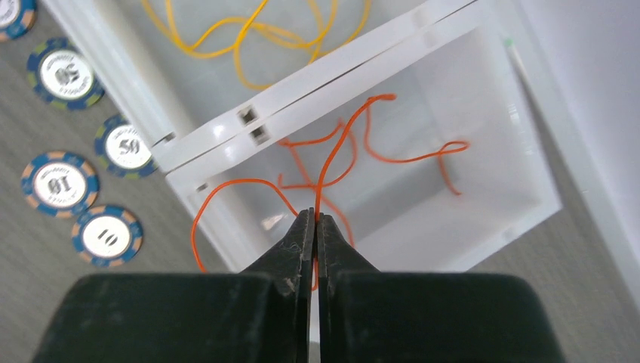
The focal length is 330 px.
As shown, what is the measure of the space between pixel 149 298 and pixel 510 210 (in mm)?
200

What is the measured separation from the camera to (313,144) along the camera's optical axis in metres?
0.223

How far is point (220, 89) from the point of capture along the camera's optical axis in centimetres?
20.4

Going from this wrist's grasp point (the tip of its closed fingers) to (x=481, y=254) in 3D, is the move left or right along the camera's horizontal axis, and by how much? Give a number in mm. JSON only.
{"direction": "right", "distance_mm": 90}

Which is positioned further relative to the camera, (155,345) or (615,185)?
(615,185)

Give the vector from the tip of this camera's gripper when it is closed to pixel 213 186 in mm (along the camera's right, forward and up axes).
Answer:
(-54, 24, 15)

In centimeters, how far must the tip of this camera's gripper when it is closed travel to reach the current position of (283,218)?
8.3

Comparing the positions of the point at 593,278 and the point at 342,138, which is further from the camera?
the point at 593,278

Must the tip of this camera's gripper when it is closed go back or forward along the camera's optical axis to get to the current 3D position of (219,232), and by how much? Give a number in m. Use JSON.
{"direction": "forward", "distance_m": 0.031}

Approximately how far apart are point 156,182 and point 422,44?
0.176 meters

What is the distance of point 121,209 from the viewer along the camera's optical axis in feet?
0.677

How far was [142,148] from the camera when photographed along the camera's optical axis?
20.2cm

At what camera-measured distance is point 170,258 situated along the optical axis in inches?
8.62

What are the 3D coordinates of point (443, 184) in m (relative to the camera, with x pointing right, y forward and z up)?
(0.091, 0.244, -0.002)

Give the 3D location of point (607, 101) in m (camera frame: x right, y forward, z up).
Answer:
(0.220, 0.248, 0.062)

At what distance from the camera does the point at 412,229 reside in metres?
0.220

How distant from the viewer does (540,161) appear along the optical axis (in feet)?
0.567

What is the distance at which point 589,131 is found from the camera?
0.276m

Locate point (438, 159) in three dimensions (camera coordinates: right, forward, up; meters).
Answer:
(0.087, 0.242, 0.017)

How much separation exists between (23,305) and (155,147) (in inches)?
5.70

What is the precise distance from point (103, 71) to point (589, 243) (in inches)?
15.55

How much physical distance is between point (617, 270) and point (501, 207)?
22.4cm

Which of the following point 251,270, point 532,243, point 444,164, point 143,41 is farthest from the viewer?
point 532,243

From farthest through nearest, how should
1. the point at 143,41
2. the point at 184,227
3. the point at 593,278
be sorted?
1. the point at 593,278
2. the point at 184,227
3. the point at 143,41

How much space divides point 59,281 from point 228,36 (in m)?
0.189

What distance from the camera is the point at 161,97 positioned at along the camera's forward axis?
0.166m
